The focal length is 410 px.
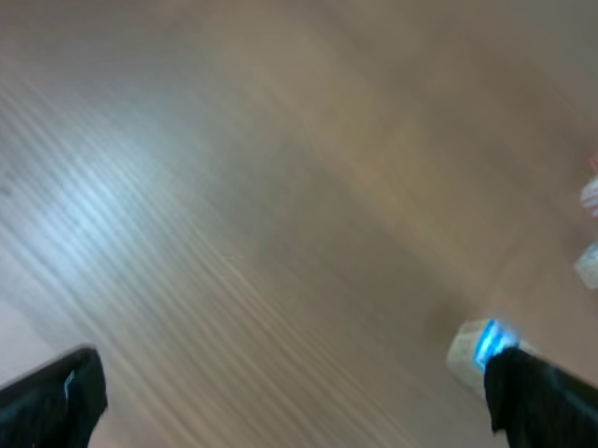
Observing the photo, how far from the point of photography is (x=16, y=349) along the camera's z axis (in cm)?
21.9

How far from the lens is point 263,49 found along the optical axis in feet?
1.15

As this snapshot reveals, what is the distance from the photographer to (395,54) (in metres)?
0.41

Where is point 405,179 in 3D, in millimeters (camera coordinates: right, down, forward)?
(93, -39, 353)

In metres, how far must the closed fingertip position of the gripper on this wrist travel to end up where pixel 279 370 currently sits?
0.18

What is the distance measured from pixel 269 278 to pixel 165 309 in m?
0.07

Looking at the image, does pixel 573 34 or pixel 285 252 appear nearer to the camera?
pixel 285 252

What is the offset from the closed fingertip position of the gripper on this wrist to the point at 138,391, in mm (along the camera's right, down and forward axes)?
(-92, 62, 136)

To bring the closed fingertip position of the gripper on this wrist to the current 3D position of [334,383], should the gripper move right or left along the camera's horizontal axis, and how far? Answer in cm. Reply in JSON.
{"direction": "right", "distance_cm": 2.4}

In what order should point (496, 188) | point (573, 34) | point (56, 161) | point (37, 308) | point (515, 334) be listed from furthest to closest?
point (573, 34) > point (496, 188) > point (515, 334) > point (56, 161) > point (37, 308)

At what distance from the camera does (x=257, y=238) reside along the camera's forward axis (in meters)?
0.29

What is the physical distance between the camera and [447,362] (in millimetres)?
304

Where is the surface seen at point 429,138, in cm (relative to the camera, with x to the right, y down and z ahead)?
(12.3, -8.0, 38.0)

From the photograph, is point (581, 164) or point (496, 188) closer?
point (496, 188)

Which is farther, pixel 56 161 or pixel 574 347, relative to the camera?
pixel 574 347

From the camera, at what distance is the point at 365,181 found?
33.8 cm

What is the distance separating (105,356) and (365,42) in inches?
13.85

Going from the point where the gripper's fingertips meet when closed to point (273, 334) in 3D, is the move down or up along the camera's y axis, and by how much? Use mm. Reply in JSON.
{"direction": "down", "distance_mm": 39}

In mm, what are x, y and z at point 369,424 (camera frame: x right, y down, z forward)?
(47, 134, 268)

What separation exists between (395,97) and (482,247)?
16.0cm

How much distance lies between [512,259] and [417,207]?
4.08 inches

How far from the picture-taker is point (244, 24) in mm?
354

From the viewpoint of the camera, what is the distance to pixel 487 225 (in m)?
0.37

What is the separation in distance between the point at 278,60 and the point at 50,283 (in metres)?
0.25

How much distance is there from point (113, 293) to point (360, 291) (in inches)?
6.58

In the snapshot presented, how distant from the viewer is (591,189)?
0.44 m

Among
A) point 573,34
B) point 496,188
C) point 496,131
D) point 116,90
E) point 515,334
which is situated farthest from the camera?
point 573,34
